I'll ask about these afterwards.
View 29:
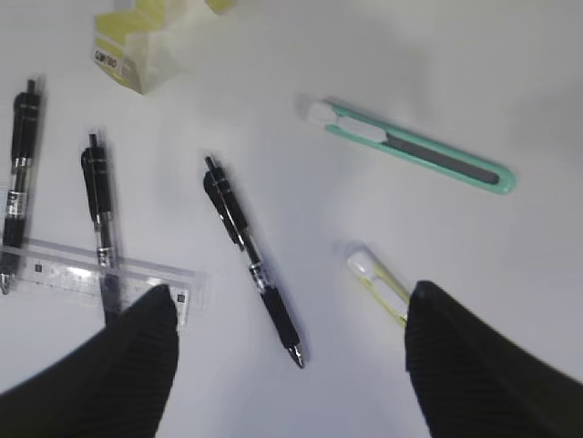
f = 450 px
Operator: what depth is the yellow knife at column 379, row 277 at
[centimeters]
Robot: 27.3 centimetres, roughly.
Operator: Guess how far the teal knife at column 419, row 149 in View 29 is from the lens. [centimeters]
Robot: About 26.8 centimetres from the camera.
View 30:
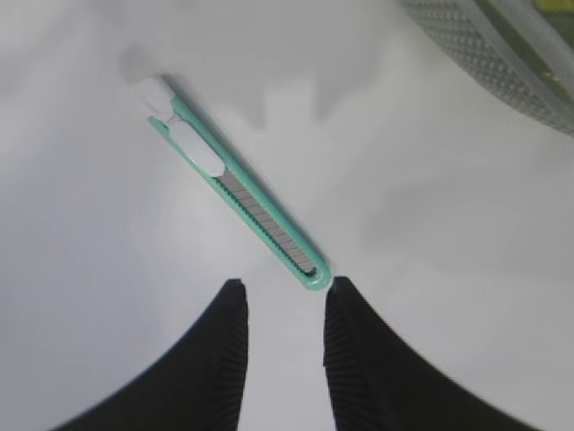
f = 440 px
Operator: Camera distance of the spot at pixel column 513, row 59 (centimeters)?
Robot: It's 12.2 centimetres away.
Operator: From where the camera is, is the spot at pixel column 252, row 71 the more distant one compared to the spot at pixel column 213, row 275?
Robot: No.
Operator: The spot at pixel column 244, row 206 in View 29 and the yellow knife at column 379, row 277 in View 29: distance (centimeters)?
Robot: roughly 9.7 centimetres
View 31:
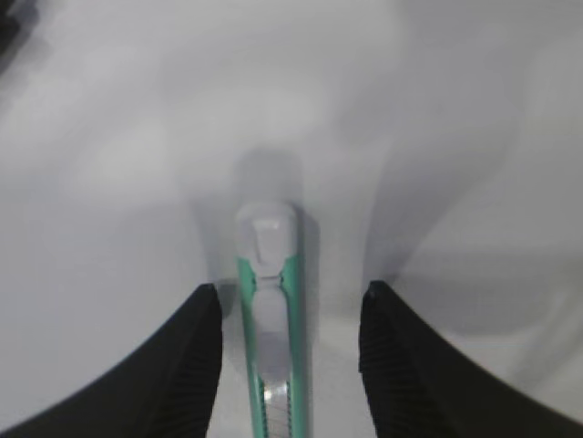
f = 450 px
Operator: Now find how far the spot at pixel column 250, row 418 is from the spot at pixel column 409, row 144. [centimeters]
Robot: Estimated: 9.3 centimetres.
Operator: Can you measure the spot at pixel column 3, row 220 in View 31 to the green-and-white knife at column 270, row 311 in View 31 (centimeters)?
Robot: Close to 7.4 centimetres.
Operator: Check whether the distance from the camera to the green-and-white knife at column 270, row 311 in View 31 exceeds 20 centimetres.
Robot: No.
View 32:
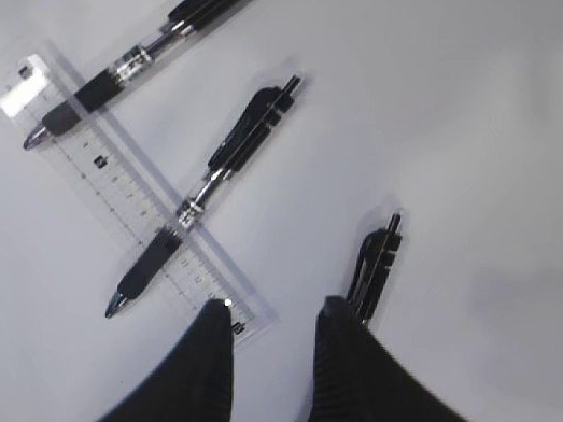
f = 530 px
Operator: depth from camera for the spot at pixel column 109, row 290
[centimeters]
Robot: Somewhere near 26.1 centimetres.
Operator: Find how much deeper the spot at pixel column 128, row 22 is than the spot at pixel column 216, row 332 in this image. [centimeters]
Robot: It's 13.9 centimetres farther away.
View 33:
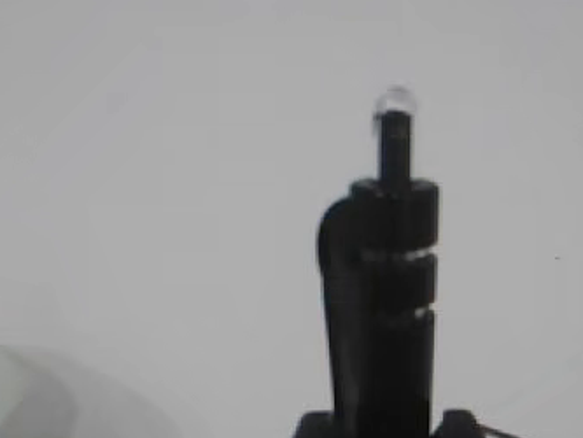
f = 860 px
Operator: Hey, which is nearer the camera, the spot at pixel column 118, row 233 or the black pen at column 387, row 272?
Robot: The black pen at column 387, row 272, by the look of it.
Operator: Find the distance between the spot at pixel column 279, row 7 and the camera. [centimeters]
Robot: Estimated at 68.3 centimetres.
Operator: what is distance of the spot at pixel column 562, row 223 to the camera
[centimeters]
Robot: That's 42.6 centimetres.
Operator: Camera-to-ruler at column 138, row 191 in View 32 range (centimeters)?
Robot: Somewhere near 24.4 centimetres.
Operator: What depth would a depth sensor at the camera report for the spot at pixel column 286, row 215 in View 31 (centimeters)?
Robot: It's 11.0 centimetres away.
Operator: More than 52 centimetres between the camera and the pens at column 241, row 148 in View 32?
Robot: No.
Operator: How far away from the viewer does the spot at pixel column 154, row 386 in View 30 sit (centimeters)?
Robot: It's about 7.0 centimetres away.
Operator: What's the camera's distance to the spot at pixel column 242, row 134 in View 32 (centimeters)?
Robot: I'd say 23.7 centimetres.
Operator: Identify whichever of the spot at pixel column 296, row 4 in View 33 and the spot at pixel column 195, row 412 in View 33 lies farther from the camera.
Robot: I think the spot at pixel column 296, row 4 in View 33.
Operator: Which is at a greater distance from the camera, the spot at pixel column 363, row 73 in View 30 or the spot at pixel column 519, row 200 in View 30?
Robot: The more distant is the spot at pixel column 519, row 200 in View 30.
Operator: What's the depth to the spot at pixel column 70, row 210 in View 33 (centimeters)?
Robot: The depth is 47.7 centimetres.
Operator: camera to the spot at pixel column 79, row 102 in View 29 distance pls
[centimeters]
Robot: It's about 30.1 centimetres away.
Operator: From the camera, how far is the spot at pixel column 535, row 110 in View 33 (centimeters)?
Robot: Around 52.0 centimetres.
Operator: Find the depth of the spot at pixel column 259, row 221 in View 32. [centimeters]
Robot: Estimated at 25.3 centimetres.
